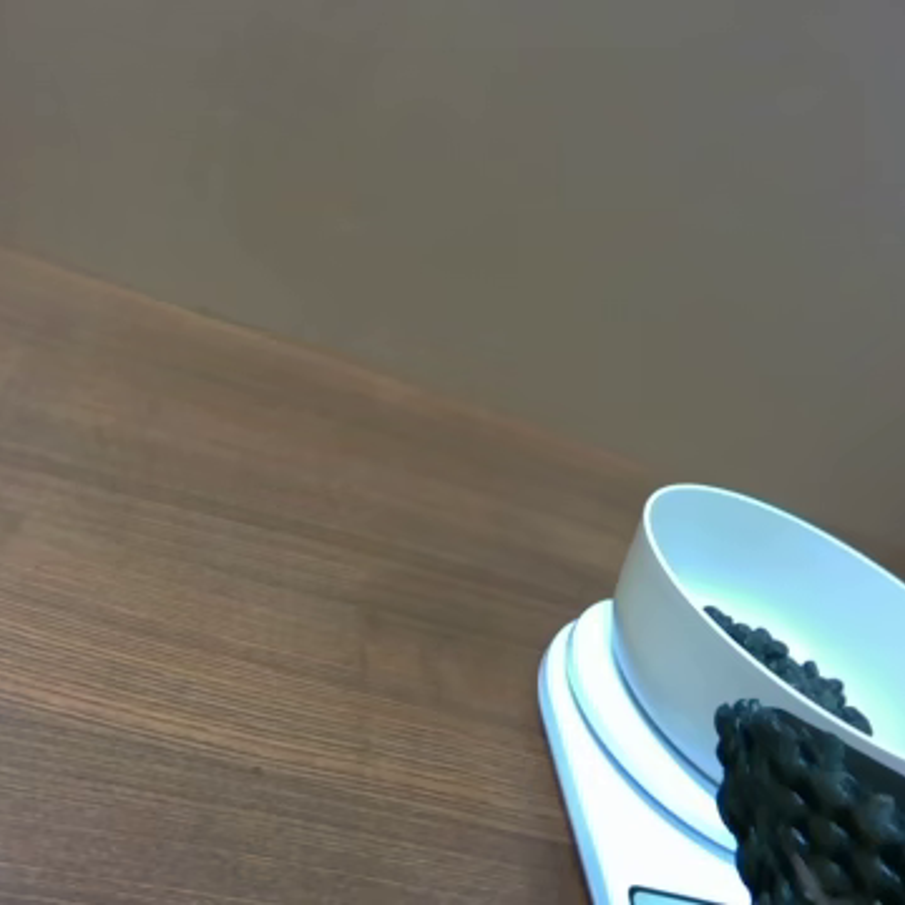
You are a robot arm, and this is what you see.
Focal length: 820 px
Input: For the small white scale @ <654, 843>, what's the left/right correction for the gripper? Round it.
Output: Right by 11 centimeters
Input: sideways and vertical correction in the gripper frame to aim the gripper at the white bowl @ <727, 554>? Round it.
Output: Right by 18 centimeters / down by 15 centimeters
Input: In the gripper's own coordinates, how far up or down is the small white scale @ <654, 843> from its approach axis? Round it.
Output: Down by 19 centimeters
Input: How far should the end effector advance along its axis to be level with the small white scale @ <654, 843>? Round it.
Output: 13 centimeters
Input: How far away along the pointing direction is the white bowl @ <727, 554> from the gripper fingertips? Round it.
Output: 27 centimeters
